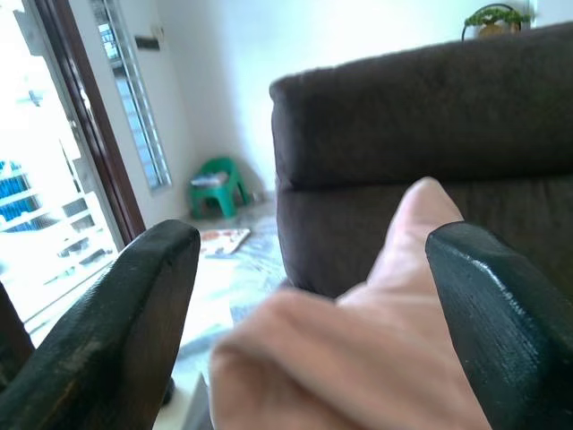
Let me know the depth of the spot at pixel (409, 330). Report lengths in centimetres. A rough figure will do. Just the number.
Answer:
22
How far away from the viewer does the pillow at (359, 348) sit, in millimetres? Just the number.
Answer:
187
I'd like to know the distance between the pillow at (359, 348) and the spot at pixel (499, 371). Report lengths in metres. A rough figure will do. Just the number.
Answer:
0.13
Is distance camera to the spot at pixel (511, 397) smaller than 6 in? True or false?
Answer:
True
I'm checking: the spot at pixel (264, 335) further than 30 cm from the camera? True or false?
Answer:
False
